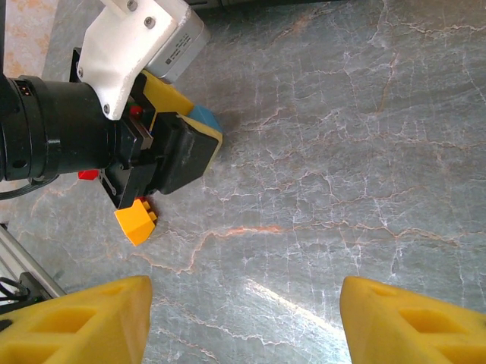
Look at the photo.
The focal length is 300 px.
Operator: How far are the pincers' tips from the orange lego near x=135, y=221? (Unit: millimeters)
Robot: That's about 237 mm.
